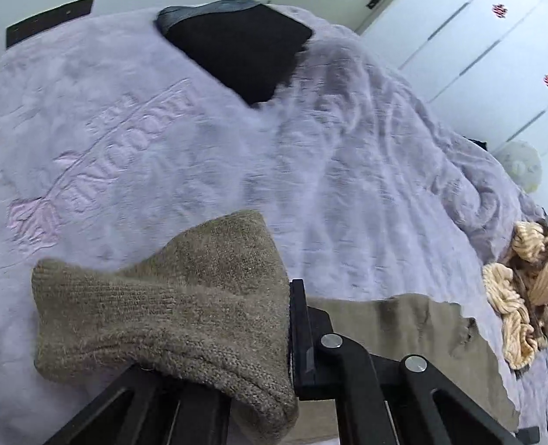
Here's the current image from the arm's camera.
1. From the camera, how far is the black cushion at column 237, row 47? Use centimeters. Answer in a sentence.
In camera coordinates, the black cushion at column 237, row 47 has a depth of 29.0 centimeters.
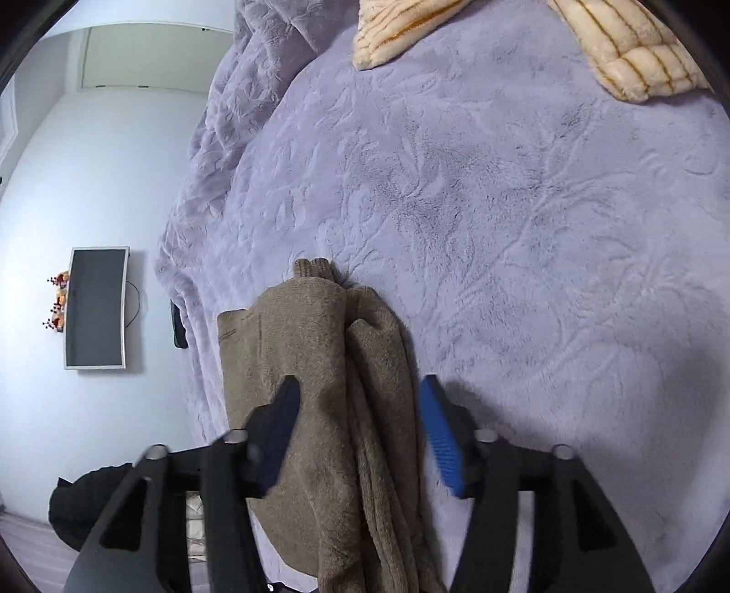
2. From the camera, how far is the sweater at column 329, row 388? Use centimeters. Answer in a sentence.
In camera coordinates, the sweater at column 329, row 388 has a depth of 14.5 centimeters.
